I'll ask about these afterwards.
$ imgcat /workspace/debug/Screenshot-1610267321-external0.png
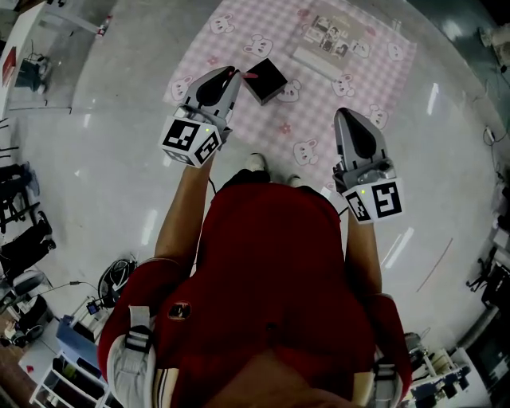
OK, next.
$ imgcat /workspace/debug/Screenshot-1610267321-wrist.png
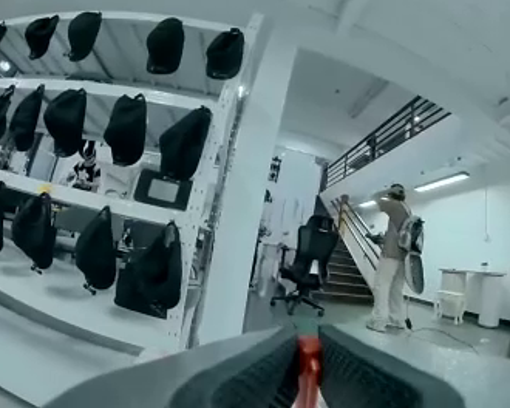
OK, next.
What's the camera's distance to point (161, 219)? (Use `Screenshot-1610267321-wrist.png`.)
I'd estimate 2.5 ft.
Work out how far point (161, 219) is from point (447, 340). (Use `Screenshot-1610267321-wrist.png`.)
Somewhere around 9.2 ft.
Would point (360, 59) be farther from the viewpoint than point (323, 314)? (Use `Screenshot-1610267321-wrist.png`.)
no
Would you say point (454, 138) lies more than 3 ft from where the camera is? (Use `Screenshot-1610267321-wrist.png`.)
yes
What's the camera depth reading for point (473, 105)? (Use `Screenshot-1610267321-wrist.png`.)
It's about 5.5 ft away.
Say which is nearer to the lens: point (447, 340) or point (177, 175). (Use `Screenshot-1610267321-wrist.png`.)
Going with point (177, 175).
